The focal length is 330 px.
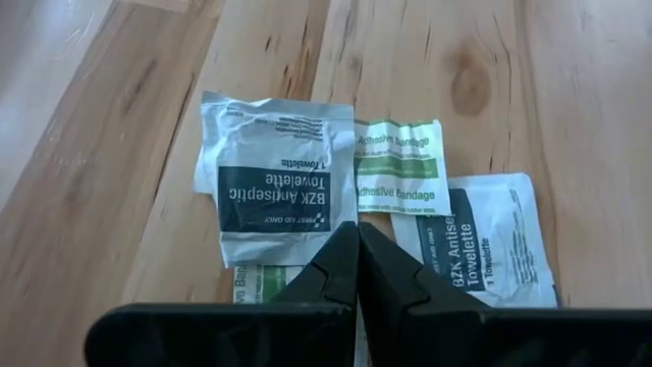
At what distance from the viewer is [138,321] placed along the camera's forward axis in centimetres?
3.4

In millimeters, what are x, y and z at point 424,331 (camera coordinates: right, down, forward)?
(15, 23, 53)

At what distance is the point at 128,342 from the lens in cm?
3.5

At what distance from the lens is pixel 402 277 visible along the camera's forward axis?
7.0 cm

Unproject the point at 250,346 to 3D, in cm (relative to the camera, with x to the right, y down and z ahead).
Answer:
(-0.8, 1.7, 3.5)

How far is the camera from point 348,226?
100 millimetres

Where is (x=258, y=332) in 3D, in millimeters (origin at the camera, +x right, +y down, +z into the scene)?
(-7, 15, 35)

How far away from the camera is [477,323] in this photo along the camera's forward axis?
0.122 ft

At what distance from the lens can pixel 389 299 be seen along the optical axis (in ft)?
0.229

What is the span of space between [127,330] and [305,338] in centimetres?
1.9

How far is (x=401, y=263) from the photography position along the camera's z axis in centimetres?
7.7

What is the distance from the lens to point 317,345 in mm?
35

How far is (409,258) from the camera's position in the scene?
79 mm
